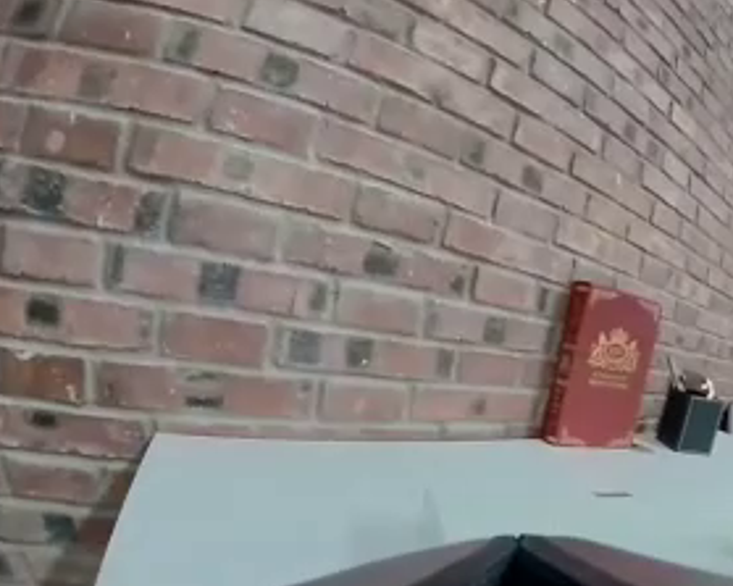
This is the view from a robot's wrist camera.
The distance from the camera to the surface at (x=476, y=285) is 21.3 inches.
The distance from the camera to the surface at (x=319, y=222) is 18.7 inches.
The distance from the camera to the surface at (x=534, y=32) is 20.9 inches.
The distance from the camera to the surface at (x=510, y=271) is 22.0 inches.
The distance from the camera to the surface at (x=681, y=219) is 27.0 inches.
The distance from the camera to the surface at (x=510, y=298) is 22.1 inches.
In camera coordinates, the surface at (x=353, y=369) has a depth of 19.7 inches.
The vector from the surface at (x=319, y=222) to the surface at (x=681, y=219) has a length of 30.1 inches.
